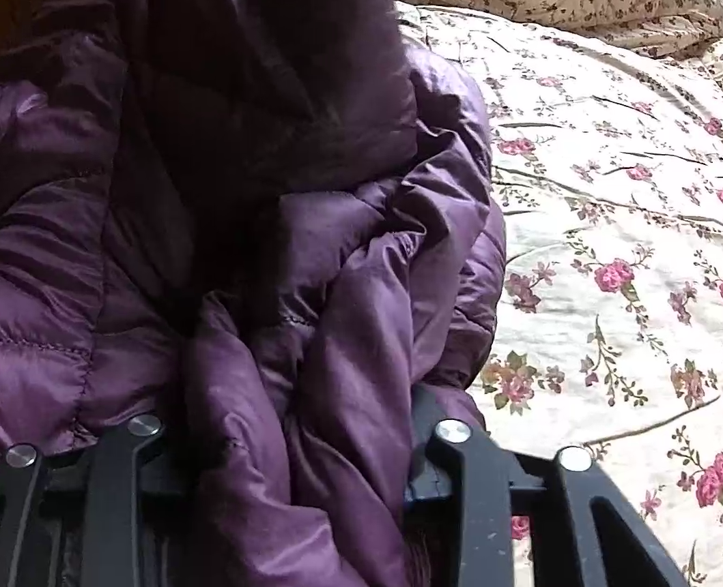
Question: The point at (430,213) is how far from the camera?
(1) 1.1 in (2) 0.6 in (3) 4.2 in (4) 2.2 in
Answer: 3

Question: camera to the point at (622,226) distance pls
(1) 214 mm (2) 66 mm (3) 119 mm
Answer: 1

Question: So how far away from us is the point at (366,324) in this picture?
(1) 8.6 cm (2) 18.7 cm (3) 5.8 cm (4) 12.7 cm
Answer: 1

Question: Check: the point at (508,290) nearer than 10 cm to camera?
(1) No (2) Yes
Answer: 1

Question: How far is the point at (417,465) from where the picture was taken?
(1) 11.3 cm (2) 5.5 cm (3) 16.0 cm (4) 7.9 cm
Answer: 4

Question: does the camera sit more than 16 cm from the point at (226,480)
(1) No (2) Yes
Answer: 1

